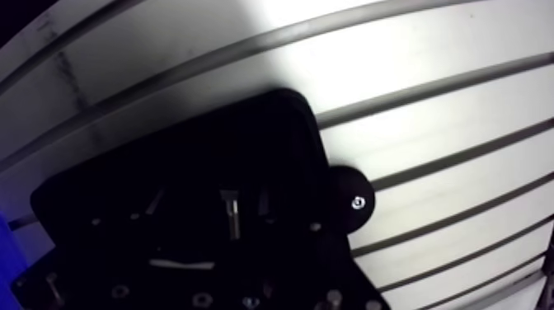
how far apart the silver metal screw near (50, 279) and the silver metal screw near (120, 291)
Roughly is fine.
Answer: around 0.03 m
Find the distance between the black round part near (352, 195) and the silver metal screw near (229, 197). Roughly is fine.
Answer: around 0.07 m
